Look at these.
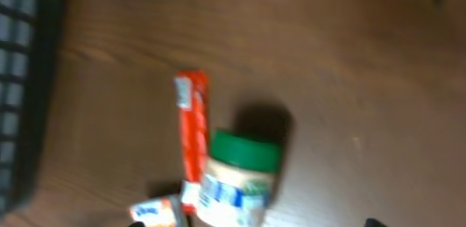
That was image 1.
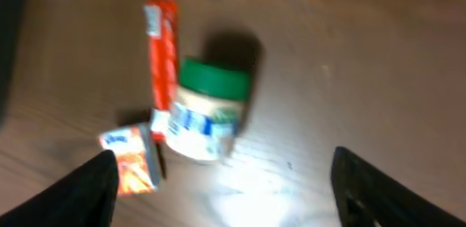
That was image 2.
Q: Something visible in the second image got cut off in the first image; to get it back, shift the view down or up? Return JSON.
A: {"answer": "down"}
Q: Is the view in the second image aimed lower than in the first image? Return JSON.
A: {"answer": "yes"}
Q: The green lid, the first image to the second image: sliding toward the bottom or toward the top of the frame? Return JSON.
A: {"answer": "toward the top"}
